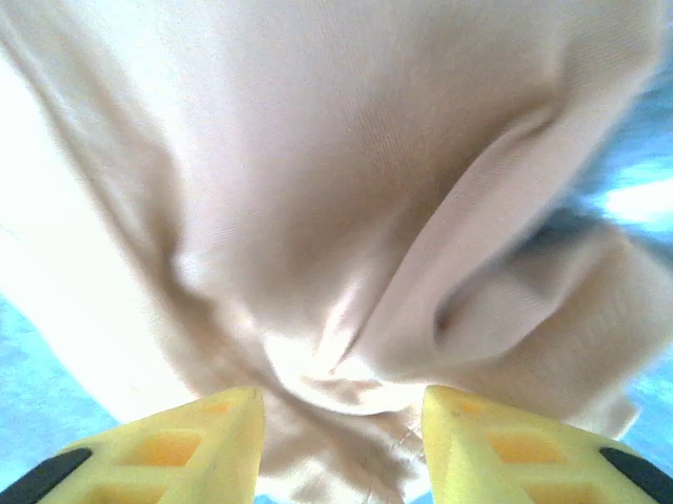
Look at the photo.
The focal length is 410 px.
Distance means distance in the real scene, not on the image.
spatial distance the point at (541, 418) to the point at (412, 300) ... 34 mm.
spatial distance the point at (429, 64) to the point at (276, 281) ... 65 mm.
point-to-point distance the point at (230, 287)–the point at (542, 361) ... 81 mm.
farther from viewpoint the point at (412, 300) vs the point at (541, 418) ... The point at (412, 300).
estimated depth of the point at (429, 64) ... 76 mm.
